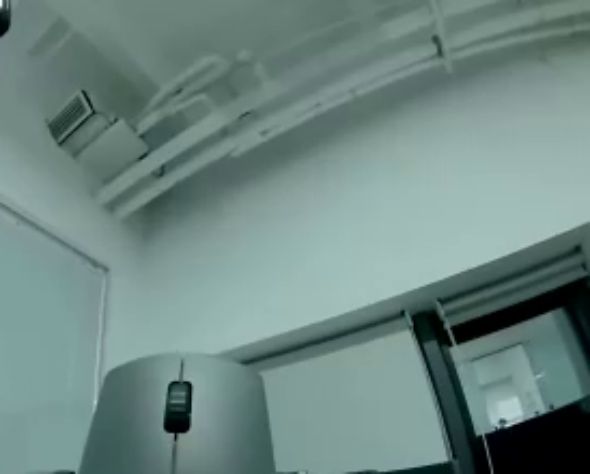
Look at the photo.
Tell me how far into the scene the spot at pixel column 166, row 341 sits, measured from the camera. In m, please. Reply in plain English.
I'd estimate 1.52 m.

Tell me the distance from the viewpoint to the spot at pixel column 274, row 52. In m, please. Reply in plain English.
It's roughly 2.01 m from the lens.

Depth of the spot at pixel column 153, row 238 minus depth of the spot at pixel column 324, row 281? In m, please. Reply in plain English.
Around 0.60 m deeper.

